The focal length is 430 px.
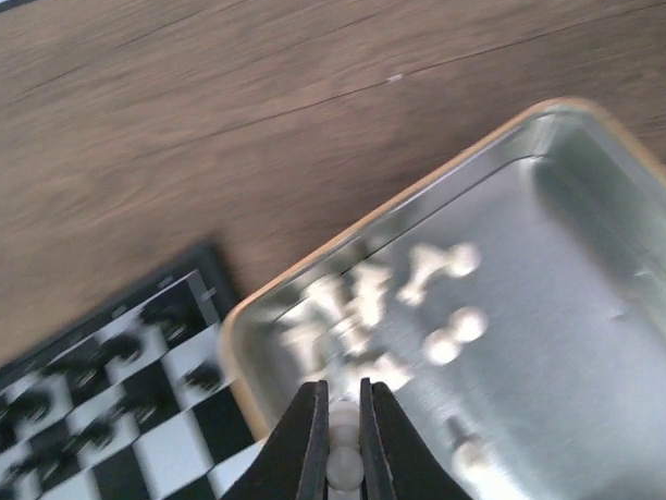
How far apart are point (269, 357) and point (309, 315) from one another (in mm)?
31

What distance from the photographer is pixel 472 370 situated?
201 mm

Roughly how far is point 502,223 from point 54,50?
13.88 inches

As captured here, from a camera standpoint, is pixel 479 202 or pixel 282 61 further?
pixel 282 61

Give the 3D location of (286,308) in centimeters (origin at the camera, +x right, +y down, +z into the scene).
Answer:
(-2.4, 3.0, 21.8)

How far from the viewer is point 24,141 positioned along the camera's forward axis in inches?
12.29

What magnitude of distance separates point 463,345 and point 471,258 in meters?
0.043

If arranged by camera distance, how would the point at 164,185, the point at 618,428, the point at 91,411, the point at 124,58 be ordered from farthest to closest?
1. the point at 124,58
2. the point at 164,185
3. the point at 91,411
4. the point at 618,428

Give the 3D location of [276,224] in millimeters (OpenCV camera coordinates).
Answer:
(-33, -15, 248)

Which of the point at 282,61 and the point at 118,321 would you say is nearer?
the point at 118,321

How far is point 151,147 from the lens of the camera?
0.284 metres

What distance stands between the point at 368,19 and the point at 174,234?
0.601 feet

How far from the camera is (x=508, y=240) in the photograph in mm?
211

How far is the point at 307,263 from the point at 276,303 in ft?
0.114

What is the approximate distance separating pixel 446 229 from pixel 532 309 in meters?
0.057

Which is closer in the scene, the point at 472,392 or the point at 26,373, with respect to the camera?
the point at 472,392

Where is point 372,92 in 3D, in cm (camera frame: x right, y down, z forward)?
(2.4, -9.5, 25.6)

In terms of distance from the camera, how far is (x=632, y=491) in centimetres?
17.6

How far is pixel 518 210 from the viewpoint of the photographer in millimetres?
214

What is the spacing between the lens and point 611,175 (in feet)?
0.593

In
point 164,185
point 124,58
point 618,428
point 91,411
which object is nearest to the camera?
point 618,428

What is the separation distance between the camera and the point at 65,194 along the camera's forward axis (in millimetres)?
291

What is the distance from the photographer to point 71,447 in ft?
0.738
